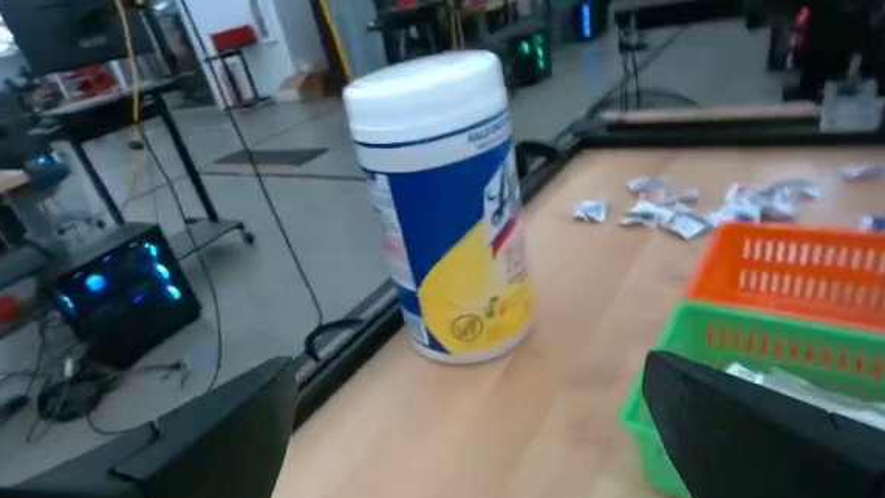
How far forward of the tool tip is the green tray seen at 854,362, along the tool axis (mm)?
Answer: ~133 mm.
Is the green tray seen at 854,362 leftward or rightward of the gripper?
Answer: Right.
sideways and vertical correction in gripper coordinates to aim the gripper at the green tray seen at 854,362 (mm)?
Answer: 215 mm right, 71 mm down.
